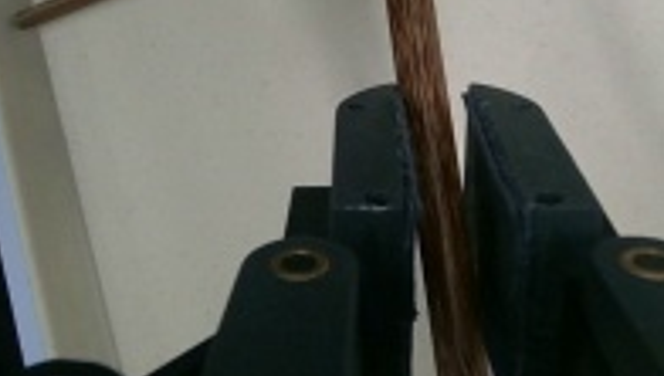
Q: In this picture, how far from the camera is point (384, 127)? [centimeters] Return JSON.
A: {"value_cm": 9.0}
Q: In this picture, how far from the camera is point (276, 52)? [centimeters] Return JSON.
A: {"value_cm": 18.6}
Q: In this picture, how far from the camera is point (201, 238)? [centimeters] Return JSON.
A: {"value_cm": 18.1}
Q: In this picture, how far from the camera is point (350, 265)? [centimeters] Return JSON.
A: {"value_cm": 7.0}
